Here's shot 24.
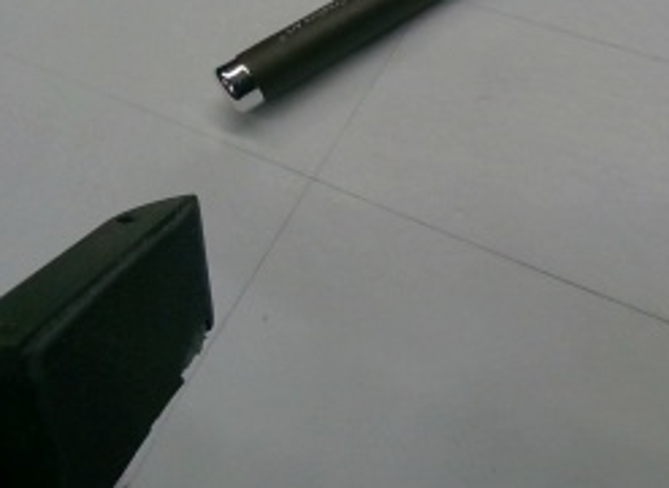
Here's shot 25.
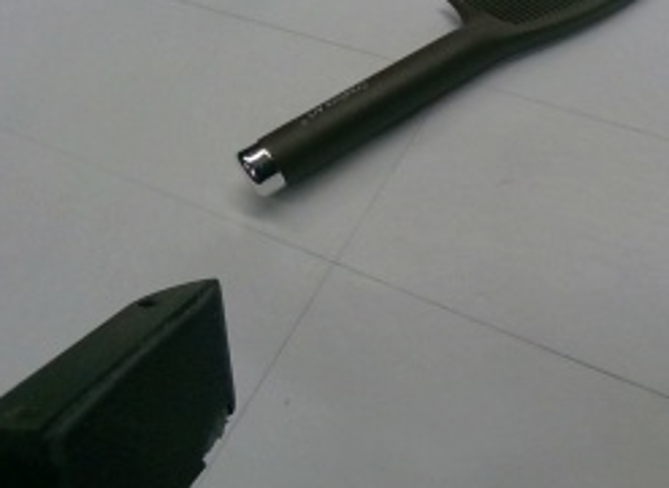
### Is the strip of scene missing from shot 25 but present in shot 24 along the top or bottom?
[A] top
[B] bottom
[B]

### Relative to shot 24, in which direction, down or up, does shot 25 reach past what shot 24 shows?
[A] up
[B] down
[A]

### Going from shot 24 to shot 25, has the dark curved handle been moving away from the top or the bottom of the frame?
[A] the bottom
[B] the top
[B]

